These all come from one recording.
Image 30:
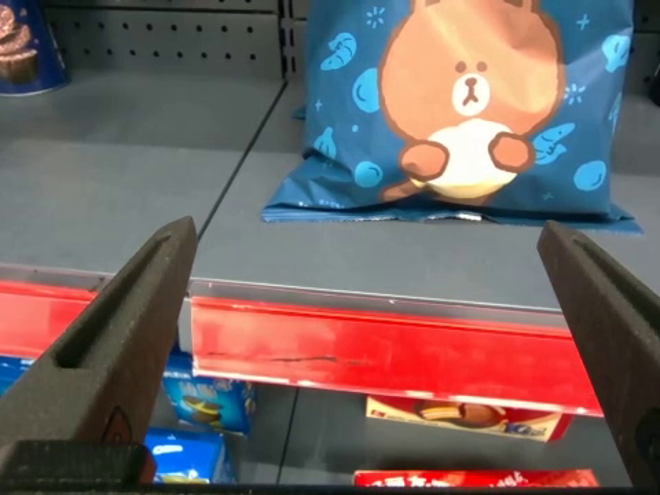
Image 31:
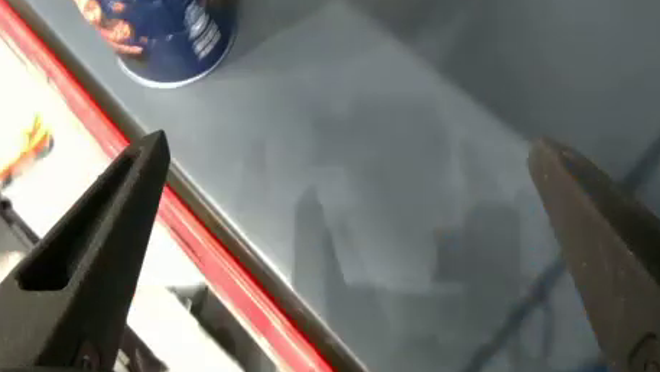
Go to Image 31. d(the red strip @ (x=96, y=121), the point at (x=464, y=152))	20 centimetres
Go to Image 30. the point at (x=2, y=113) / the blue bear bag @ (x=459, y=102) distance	38 centimetres
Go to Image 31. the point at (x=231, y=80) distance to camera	26 centimetres
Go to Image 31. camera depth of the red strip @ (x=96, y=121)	25 centimetres
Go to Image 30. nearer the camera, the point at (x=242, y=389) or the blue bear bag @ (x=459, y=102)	The blue bear bag @ (x=459, y=102)
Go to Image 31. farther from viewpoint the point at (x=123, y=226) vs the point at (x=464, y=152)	The point at (x=464, y=152)
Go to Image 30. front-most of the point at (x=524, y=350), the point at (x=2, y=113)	The point at (x=524, y=350)
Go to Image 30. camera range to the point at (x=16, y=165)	31 centimetres
